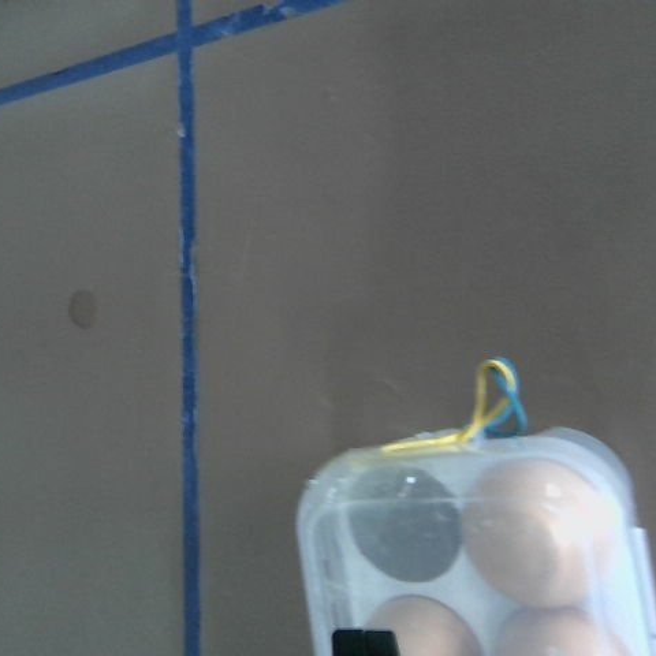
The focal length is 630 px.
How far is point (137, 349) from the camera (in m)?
0.33
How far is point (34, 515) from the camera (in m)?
0.38
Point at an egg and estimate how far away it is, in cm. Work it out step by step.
Location: (537, 522)
Opposite edges: (495, 586), (578, 476)
Size in pixels = √((578 - 495)² + (586 - 476)²) = 138 px
Real size ≈ 4.2 cm
Depth = focal length · real size / size in pixels = 630 · 4.2 / 138 = 19.2 cm
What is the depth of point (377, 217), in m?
0.26
